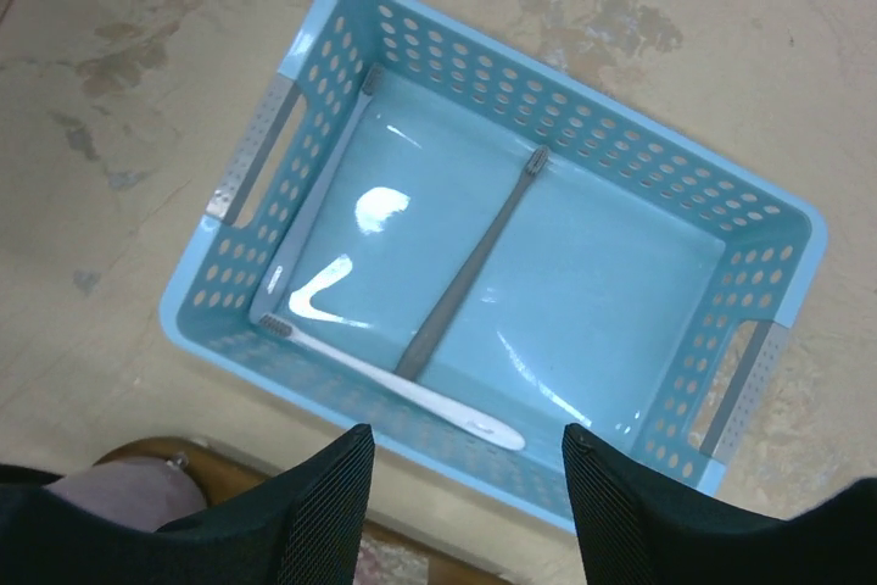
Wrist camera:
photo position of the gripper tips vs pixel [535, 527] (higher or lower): higher
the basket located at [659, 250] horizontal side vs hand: right
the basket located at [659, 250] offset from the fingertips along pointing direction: 20.2 centimeters
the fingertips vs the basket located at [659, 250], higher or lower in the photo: lower
